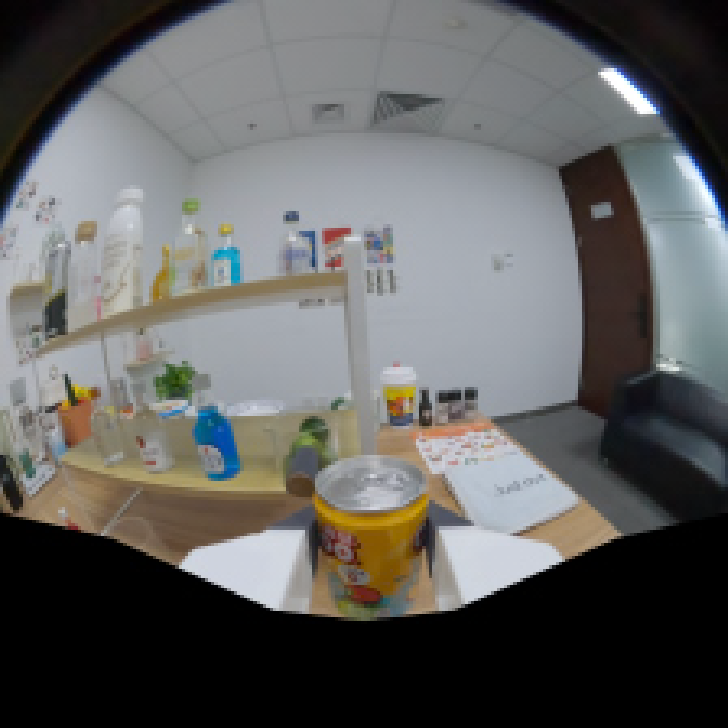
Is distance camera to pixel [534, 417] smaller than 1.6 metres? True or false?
False
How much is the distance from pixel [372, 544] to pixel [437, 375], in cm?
214.3 centimetres
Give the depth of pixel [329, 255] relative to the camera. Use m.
1.917 metres
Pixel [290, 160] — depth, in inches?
68.6 inches
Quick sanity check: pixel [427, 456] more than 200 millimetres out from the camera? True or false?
True
